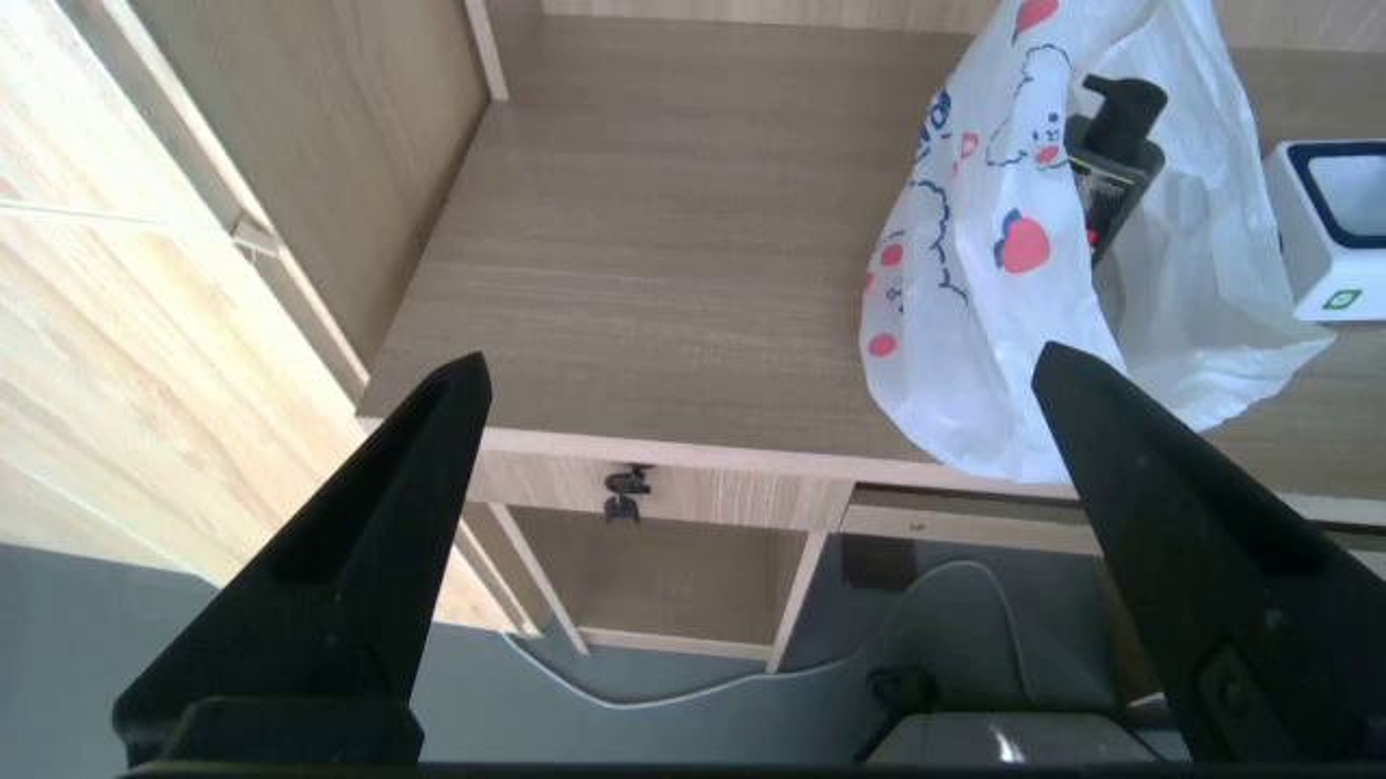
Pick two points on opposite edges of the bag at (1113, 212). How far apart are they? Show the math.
Real size ≈ 25.7 cm
Edges: (864, 301), (1260, 160)
Size in the image = √((1260 − 864)² + (301 − 160)²) = 420 px
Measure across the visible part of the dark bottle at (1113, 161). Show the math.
Real size ≈ 10.2 cm
Edges: (1111, 241), (1117, 81)
Size in the image = √((1117 − 1111)² + (241 − 81)²) = 160 px
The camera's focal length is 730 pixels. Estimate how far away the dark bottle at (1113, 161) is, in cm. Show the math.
Distance from the camera = focal length × real size / size in the image = 730 × 10.2 / 160 = 46.5 cm
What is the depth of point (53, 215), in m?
0.39
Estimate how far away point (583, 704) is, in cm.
103.6
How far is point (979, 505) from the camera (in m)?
0.53
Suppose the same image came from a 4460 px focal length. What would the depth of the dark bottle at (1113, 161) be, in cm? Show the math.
Distance from the camera = focal length × real size / size in the image = 4460 × 10.2 / 160 = 284.3 cm
